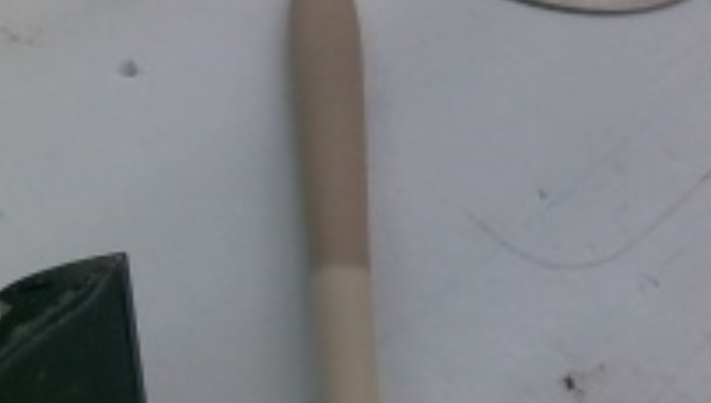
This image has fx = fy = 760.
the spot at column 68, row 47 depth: 240 millimetres.
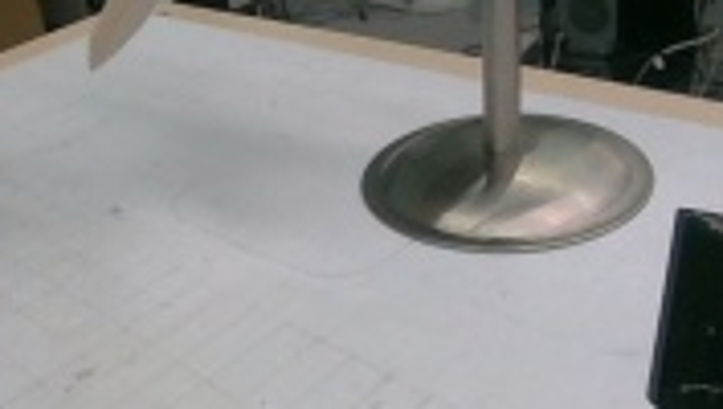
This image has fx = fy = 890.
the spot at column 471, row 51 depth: 2514 millimetres.
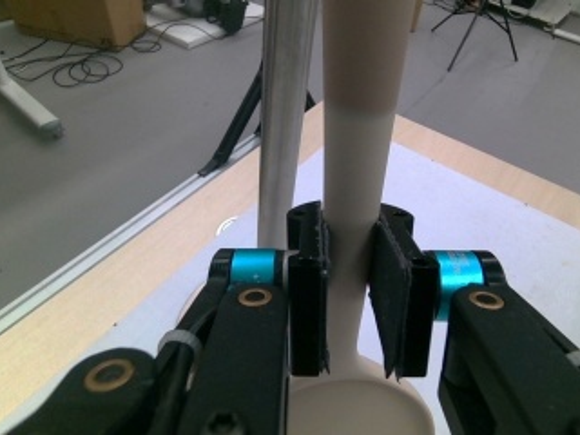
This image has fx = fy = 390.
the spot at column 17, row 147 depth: 1399 millimetres.
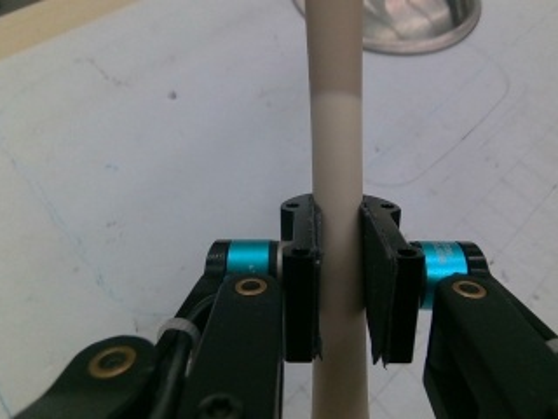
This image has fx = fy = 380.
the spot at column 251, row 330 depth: 58 millimetres.
